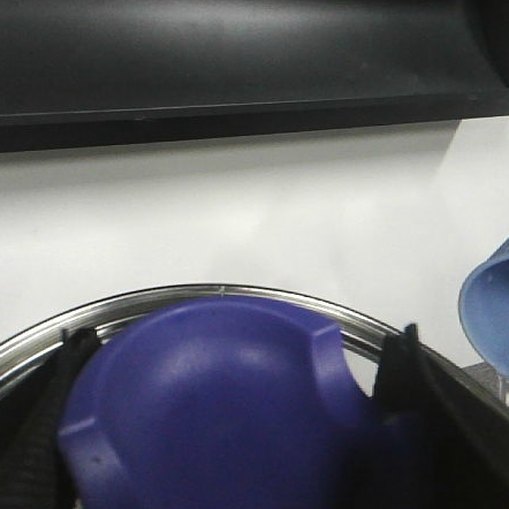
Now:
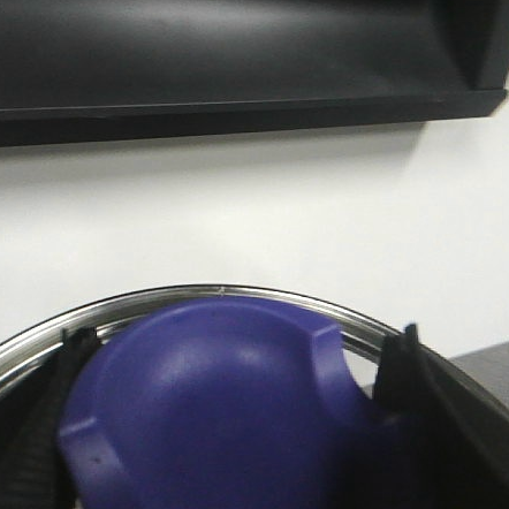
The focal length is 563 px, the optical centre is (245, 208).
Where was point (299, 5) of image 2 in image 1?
[329, 4]
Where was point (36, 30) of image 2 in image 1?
[68, 34]
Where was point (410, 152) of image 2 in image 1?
[443, 151]
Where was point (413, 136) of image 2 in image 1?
[447, 135]
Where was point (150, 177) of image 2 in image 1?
[179, 179]
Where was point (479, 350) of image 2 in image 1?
out of view
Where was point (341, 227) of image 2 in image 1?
[371, 228]
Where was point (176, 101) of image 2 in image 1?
[206, 103]
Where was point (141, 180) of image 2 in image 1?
[170, 181]
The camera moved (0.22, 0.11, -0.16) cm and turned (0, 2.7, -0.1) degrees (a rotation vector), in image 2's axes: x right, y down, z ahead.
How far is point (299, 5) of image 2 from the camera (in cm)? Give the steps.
In image 1: (329, 4)
Lens distortion: small
With the camera's turn undone = (329, 4) rotated by (0, -2.7, 0.1) degrees = (302, 5)
Parallax in x = 302 - 299 = 3 px, too small to triangulate
Estimated depth: about 40.5 cm
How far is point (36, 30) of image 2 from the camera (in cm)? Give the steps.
In image 1: (68, 34)
Lens distortion: small
With the camera's turn undone = (68, 34) rotated by (0, -2.7, 0.1) degrees = (39, 31)
Parallax in x = 39 - 36 = 3 px, too small to triangulate
Estimated depth: about 32.4 cm
